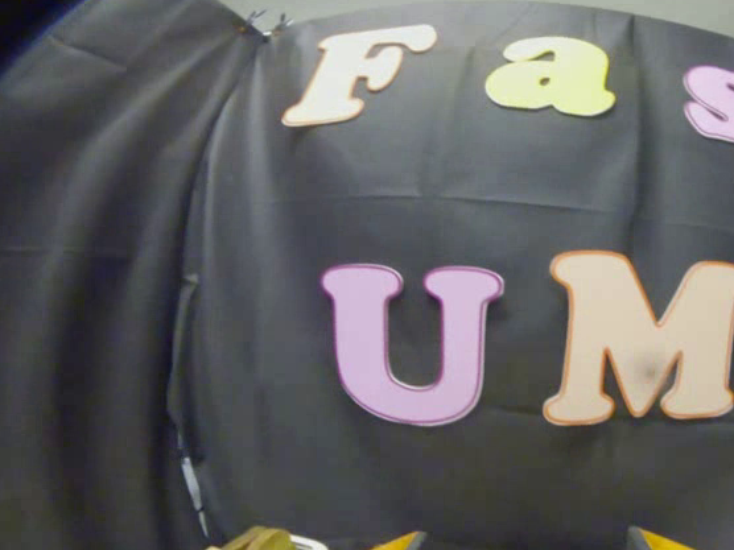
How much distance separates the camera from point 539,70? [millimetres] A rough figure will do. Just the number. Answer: 707
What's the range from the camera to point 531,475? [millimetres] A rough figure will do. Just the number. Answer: 591
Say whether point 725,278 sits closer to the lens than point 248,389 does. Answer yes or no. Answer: yes
